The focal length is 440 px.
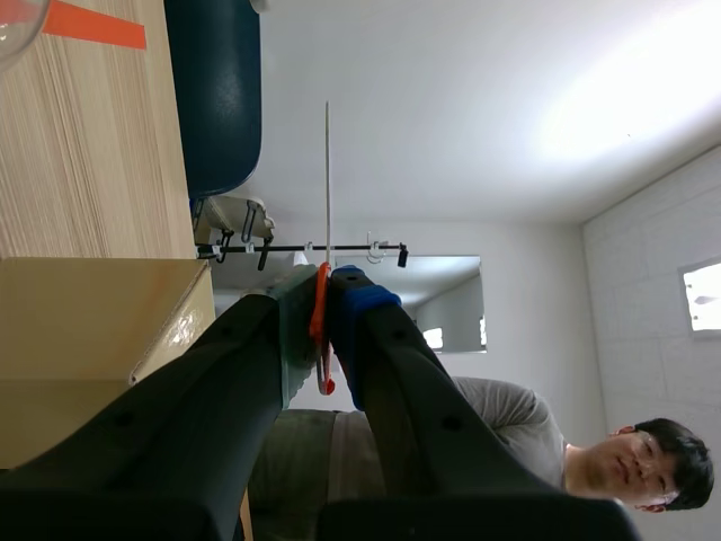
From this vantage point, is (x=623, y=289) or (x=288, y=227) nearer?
(x=623, y=289)

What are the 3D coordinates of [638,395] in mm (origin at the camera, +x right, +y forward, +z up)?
(1384, 2225, -650)

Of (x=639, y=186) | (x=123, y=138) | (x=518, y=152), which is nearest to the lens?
(x=123, y=138)

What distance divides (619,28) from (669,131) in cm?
70.1

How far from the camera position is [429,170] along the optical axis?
202.3 cm

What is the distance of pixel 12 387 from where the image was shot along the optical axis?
0.144 m

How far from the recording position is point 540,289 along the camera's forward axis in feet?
8.621

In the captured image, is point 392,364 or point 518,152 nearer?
point 392,364

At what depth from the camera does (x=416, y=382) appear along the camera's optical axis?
0.245ft

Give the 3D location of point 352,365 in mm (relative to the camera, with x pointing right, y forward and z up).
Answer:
(-4, 103, -23)

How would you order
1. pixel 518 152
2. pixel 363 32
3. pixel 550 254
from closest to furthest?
pixel 363 32 < pixel 518 152 < pixel 550 254

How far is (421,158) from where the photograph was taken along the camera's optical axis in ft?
6.241

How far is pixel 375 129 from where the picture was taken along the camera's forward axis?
167.9 centimetres

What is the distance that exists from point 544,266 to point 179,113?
251.1 centimetres

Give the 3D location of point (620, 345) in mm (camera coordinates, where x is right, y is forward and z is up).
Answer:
(1370, 2366, -421)

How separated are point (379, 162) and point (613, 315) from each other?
1568mm

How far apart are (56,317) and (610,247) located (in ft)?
8.915

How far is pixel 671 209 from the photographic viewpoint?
2.023 m

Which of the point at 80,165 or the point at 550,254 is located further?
the point at 550,254

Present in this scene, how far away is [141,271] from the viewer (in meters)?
0.219

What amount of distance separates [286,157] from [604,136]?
50.92 inches

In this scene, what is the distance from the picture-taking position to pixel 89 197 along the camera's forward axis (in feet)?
1.021
